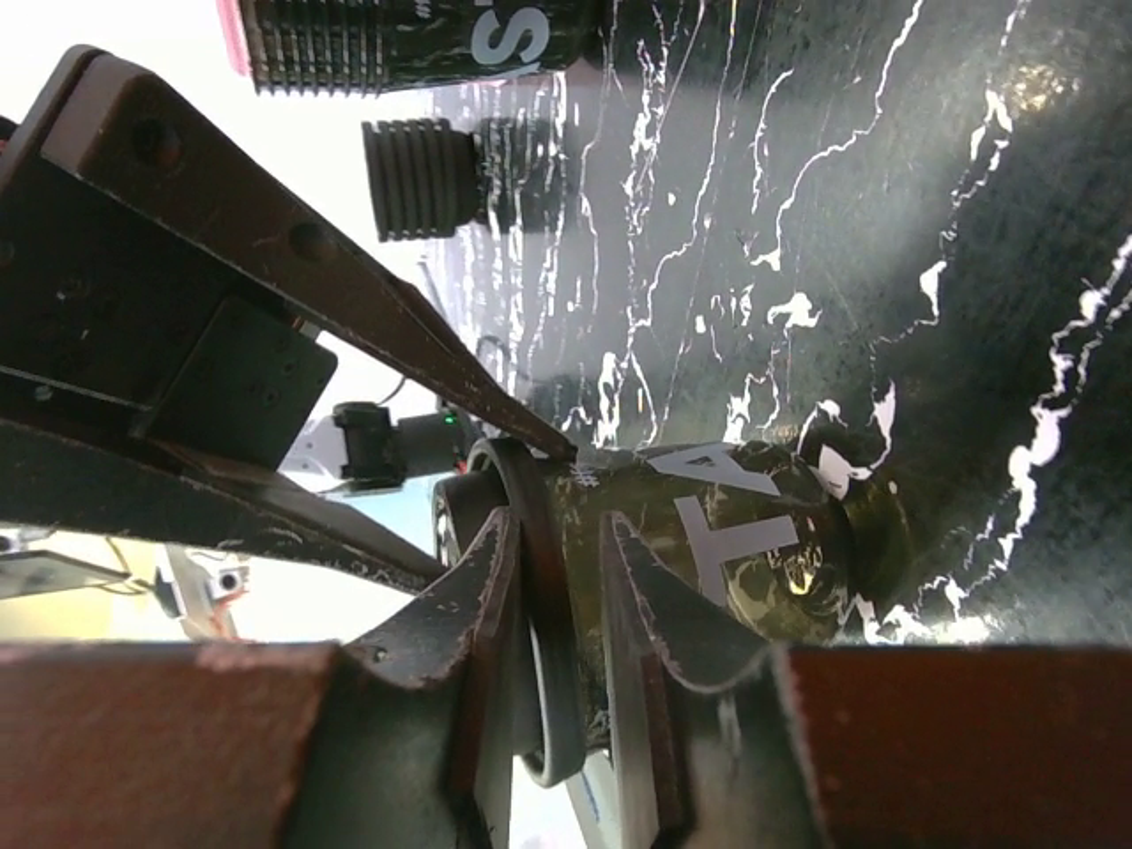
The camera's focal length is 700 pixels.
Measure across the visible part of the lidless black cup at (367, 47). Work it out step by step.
Actual size ≈ 14.1 cm
Endpoints: (229, 47), (586, 47)
Size in the image = 586 − 229 = 357 px
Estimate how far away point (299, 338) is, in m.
0.191
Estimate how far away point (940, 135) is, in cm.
14.6
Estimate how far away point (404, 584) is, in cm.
17.2
